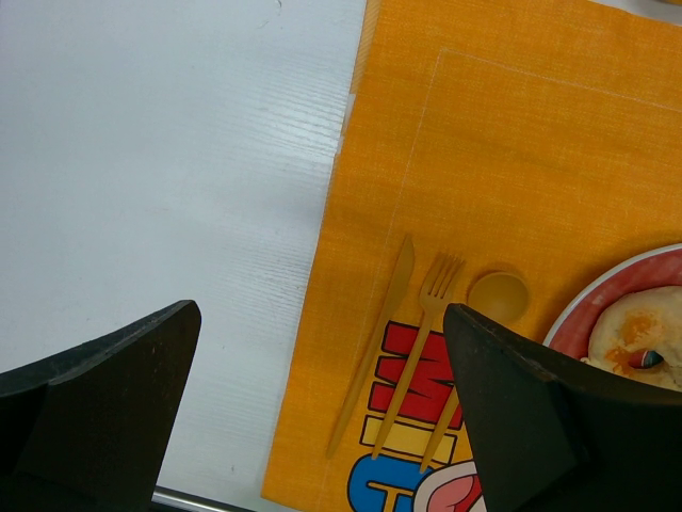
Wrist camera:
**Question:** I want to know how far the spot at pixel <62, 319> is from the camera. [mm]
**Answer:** 337mm

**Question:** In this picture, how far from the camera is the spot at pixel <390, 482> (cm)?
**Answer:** 33.9cm

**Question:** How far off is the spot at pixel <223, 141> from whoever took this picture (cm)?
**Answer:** 29.9cm

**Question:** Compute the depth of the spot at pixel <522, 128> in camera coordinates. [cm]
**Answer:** 27.9cm

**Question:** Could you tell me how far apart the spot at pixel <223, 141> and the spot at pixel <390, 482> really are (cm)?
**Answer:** 29.8cm

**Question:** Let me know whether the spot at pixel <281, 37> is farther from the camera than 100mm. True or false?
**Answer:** True

